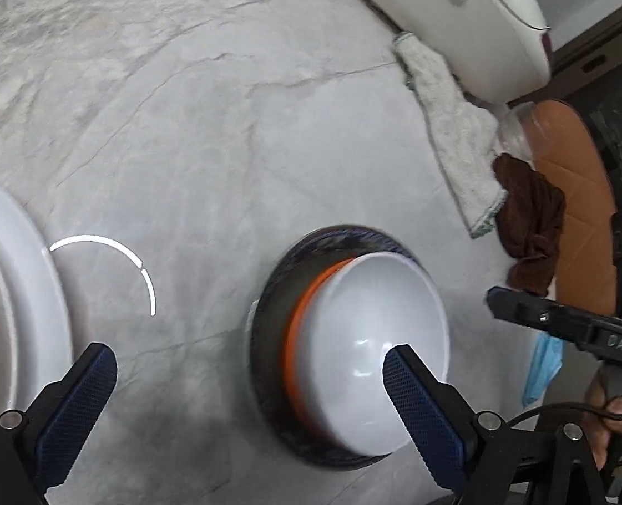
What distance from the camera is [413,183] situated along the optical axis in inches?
13.58

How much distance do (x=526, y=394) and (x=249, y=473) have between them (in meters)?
0.404

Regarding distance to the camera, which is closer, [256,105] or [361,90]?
[256,105]

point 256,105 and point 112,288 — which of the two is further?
point 256,105

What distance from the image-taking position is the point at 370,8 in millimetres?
423

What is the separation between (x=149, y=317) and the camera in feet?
0.641

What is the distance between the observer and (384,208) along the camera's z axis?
314 mm

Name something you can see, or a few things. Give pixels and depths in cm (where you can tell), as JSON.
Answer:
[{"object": "white towel", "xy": [454, 136], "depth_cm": 37.8}, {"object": "white bowl", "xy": [376, 347], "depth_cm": 18.9}, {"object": "orange chair", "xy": [576, 186]}, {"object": "brown cloth", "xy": [531, 219], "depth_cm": 41.6}, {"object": "blue mask", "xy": [542, 369]}, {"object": "dark patterned plate", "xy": [273, 319]}]

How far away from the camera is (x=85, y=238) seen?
0.605ft

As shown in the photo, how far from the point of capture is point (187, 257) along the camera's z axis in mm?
216

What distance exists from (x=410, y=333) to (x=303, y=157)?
16.6cm

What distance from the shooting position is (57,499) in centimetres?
13.2

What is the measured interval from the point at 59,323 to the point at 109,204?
8.7cm

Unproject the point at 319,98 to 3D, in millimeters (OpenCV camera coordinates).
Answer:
(13, -148, 310)

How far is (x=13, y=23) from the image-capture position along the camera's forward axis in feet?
0.559

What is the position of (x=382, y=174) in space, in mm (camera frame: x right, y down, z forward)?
(70, -74, 323)

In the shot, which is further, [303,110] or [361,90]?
[361,90]

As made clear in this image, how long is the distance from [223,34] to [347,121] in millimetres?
148
